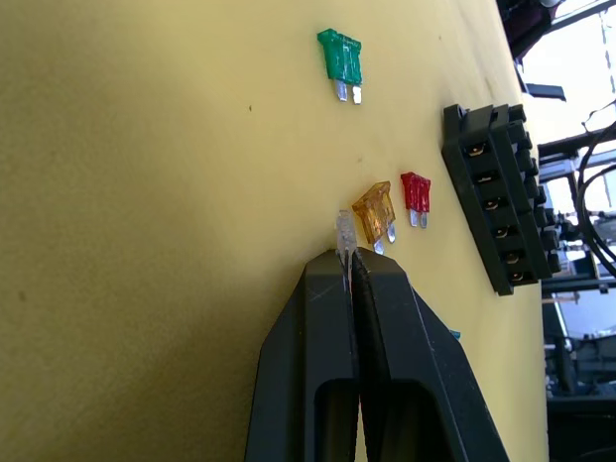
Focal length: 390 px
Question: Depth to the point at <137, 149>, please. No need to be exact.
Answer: 0.07 meters

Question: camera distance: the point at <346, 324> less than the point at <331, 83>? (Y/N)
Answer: Y

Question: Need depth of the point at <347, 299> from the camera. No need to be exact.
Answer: 0.07 meters

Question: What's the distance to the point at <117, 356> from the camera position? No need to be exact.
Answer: 0.06 meters

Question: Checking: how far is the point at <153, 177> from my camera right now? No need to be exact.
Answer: 0.07 meters

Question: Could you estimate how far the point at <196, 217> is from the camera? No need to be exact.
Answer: 0.07 meters

